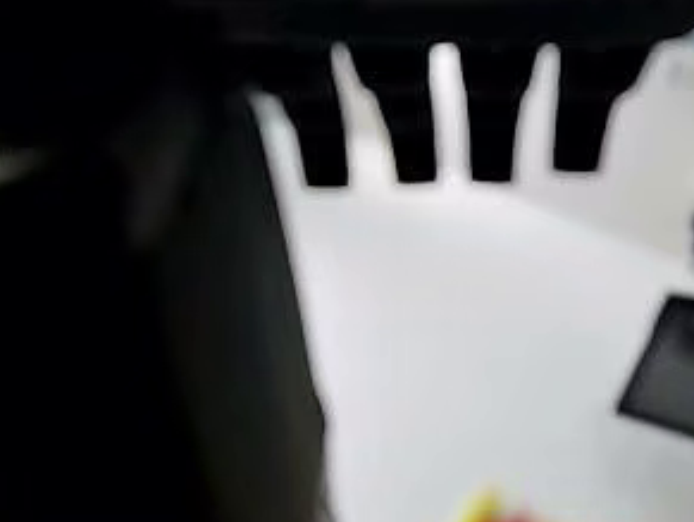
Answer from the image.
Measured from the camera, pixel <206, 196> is 0.065 metres away.
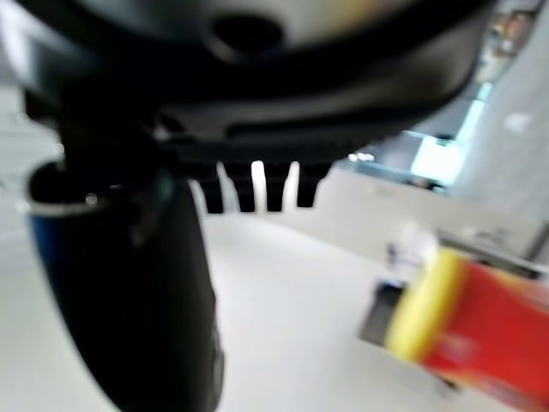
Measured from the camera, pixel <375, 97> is 0.051 metres away.
